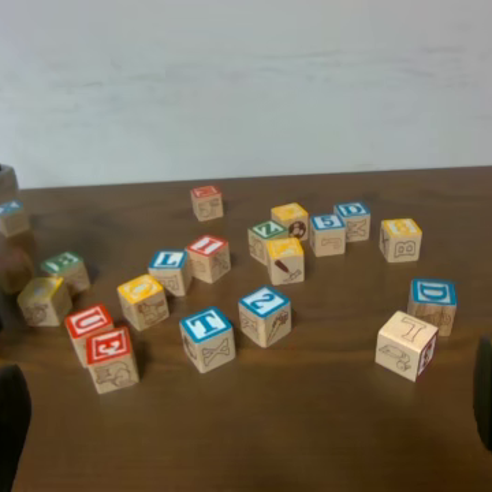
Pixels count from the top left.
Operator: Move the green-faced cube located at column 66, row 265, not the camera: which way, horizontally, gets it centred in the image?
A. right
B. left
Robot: A. right
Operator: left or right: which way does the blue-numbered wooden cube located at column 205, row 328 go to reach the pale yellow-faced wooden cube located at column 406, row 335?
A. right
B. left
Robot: A. right
